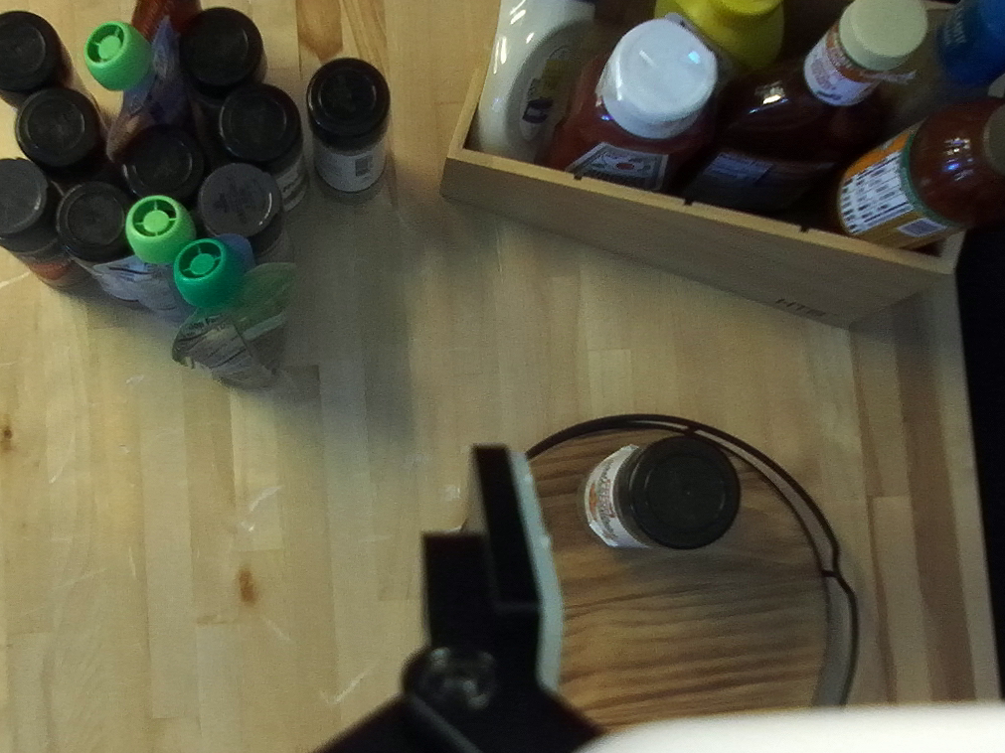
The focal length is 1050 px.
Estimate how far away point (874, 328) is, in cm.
66.3
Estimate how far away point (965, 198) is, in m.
0.463
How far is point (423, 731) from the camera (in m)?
0.102
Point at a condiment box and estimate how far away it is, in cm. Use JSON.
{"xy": [823, 275], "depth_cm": 59.0}
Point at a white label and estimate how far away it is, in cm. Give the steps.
Pixel: (610, 163)
Opposite edges: (578, 158), (665, 173)
Size in pixels = sqrt((665 - 578)^2 + (173 - 158)^2) = 88 px
Real size: about 4.9 cm
Depth = focal length * real size / size in pixels = 1050 * 4.9 / 88 = 58.5 cm
